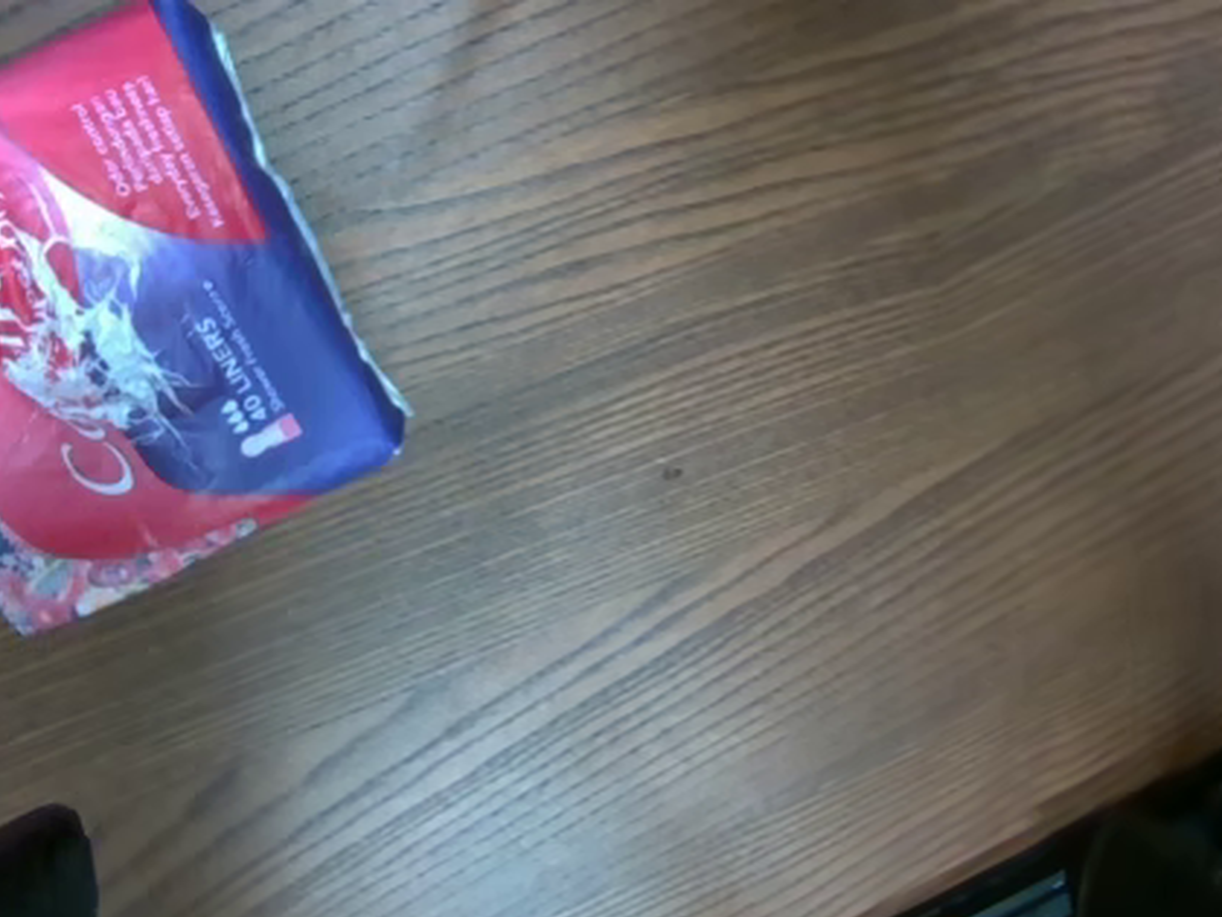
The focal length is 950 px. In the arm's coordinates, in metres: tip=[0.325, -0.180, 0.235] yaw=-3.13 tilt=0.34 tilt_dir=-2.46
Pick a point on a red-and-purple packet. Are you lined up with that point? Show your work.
Red-and-purple packet: at (39, 272)
Going straight down, the gripper lands at: (379, 456)
Gap right in the picture ≈ -0.083 m
Gap up in the picture ≈ 0.060 m
Picture right, in the arm's axes = (cos(yaw), sin(yaw)) = (cos(-3.13), sin(-3.13)) = (-1.000, -0.012)
Picture up, in the arm's axes = (-sin(yaw), cos(yaw)) = (0.012, -1.000)
Move = gap right × picture right + gap up × picture up = -0.083 × (-1.000, -0.012) + 0.060 × (0.012, -1.000) = (0.084, -0.059) m
Target = tip + move = (0.325, -0.180) + (0.084, -0.059) = (0.409, -0.239) m
Length of the move = √(0.084² + (-0.059)²) = 0.103 m
Lined up (within 0.02 m)? 0.103 ≥ 0.02, so no
